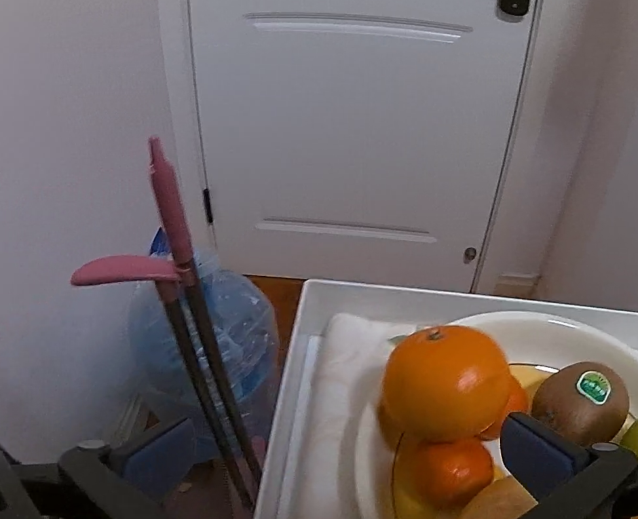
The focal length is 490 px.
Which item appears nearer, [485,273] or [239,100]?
[239,100]

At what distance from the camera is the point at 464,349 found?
198 millimetres

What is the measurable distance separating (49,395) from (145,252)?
460 mm

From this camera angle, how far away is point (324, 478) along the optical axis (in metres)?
0.217

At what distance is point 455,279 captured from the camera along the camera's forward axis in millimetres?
1398

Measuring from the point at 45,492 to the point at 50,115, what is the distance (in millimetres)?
765

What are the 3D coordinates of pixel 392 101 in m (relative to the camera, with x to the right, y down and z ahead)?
(0.164, -0.368, 1.086)

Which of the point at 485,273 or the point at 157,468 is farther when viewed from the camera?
the point at 485,273

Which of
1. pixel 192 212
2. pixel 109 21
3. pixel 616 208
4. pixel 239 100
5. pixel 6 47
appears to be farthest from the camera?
pixel 192 212

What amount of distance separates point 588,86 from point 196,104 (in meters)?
0.942

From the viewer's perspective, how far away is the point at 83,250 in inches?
32.63

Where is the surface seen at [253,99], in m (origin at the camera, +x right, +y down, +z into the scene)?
(-0.158, -0.385, 1.124)

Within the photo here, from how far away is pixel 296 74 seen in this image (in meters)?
1.073

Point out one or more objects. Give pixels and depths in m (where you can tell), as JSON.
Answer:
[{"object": "white door", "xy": [375, 71], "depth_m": 1.046}, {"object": "blue water bottle", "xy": [224, 326]}, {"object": "white tray", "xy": [486, 303], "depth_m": 0.277}, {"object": "large orange", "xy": [443, 382], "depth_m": 0.189}]

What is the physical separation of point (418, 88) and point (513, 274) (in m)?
0.634

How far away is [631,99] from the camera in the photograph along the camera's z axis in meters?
0.814

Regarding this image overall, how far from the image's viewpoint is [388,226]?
1.310m

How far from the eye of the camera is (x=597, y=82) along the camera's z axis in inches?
37.80
